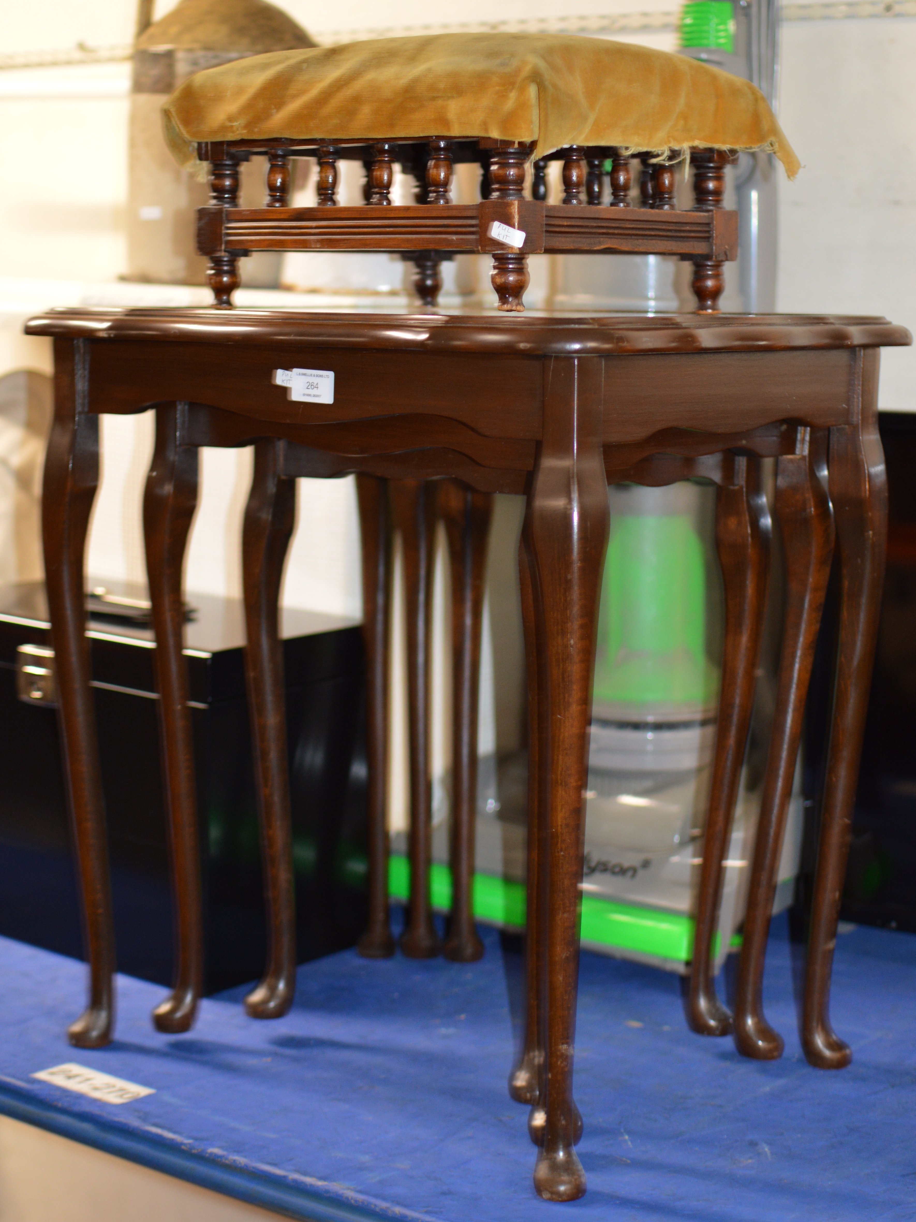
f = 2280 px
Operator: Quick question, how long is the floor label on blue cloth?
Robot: Looks like 0.08 meters.
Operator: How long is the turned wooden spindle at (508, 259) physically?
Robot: About 0.09 meters, I think.
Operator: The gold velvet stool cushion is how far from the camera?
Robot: I'd say 1.28 meters.
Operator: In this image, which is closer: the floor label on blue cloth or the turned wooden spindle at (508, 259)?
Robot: The turned wooden spindle, I think.
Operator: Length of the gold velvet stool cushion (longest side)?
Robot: That's around 0.34 meters.
